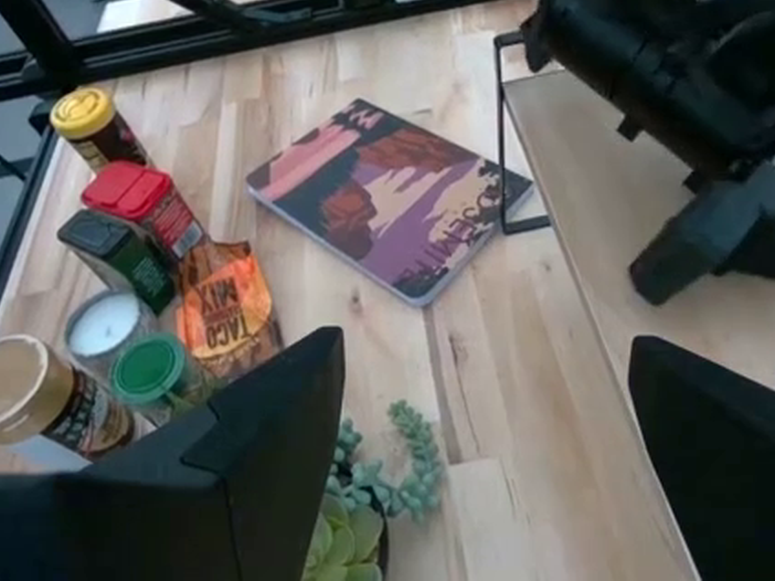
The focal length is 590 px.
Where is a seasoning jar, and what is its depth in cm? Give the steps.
Pixel: (90, 123)
Edges: (76, 150), (122, 120)
Apparent span = √((122 − 76)² + (150 − 120)²) = 55 px
True span ≈ 4.3 cm
Depth = focal length × true span ÷ apparent span = 590 × 4.3 ÷ 55 = 46.1 cm
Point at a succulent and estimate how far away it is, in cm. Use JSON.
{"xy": [346, 536], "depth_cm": 28.8}
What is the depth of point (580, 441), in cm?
38.1
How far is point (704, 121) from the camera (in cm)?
25.3
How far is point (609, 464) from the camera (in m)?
0.370
